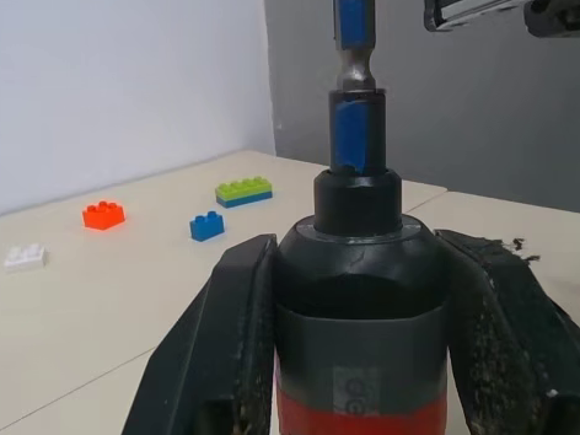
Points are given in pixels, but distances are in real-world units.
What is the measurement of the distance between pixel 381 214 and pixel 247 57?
2.598 feet

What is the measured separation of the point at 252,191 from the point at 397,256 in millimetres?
512

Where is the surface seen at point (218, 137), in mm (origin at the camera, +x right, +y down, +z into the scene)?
(-119, -135, 816)

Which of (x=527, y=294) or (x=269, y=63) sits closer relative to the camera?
(x=527, y=294)

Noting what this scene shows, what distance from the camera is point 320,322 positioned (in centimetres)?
8.3

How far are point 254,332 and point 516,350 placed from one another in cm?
3.5

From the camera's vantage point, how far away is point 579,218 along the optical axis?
0.464 metres

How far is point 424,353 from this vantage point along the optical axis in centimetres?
8.3

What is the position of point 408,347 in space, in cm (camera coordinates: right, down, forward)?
(2.0, 2.2, 8.1)

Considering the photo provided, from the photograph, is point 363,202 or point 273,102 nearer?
point 363,202

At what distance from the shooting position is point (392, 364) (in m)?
0.081

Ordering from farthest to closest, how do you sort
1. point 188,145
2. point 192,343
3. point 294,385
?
point 188,145 → point 294,385 → point 192,343

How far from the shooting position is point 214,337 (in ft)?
0.222

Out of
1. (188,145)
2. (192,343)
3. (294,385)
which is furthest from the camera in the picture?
(188,145)

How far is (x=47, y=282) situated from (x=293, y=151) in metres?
0.525

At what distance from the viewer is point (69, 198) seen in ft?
2.165

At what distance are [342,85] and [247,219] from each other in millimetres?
460

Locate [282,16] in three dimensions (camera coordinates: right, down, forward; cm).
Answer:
(-1.3, -33.7, 80.2)

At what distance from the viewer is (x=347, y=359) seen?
0.082 meters

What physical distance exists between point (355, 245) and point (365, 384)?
0.024 m

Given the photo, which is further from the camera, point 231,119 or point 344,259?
point 231,119

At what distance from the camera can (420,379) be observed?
8.4cm

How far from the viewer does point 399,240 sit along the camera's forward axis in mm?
84
